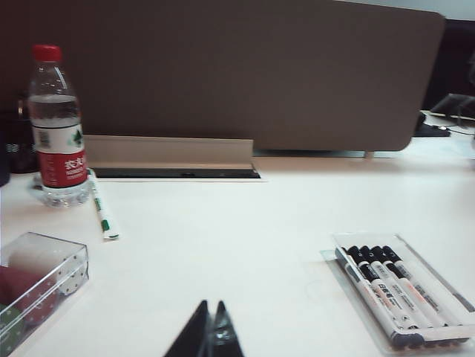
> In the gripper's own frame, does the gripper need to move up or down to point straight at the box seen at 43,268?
down
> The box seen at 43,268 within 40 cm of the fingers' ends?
yes
